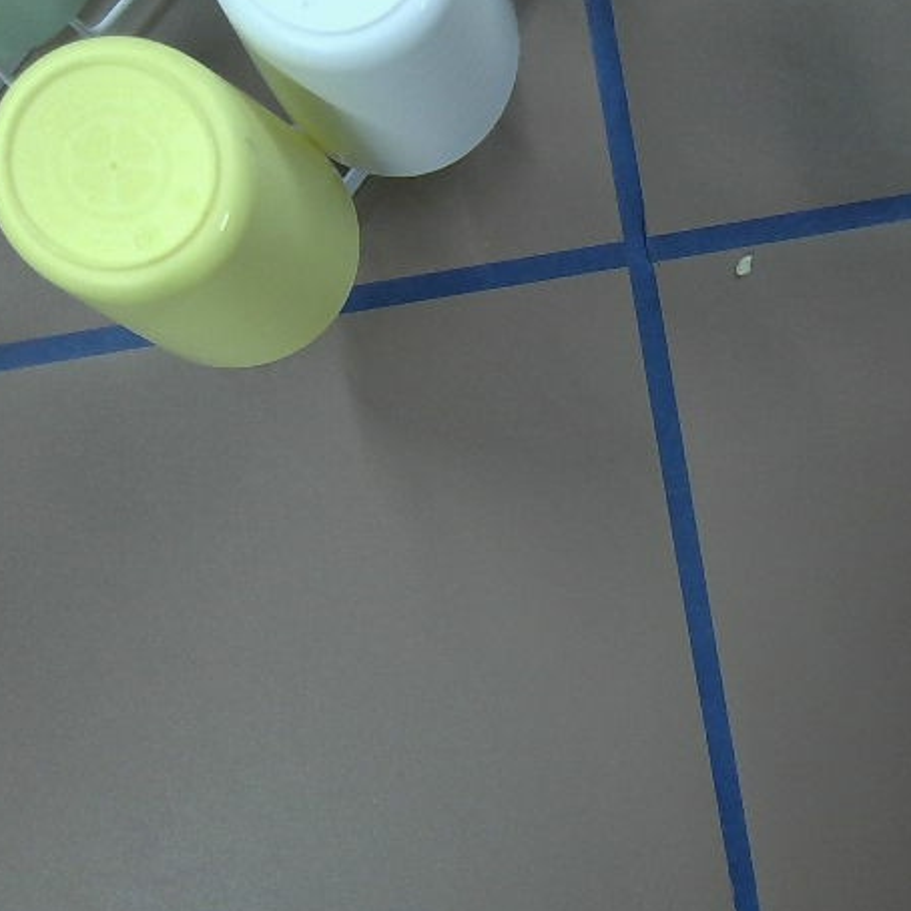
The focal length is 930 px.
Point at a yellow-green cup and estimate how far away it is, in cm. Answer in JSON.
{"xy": [147, 189], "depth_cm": 19.8}
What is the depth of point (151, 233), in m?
0.199
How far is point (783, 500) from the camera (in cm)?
36.5
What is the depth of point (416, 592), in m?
0.363
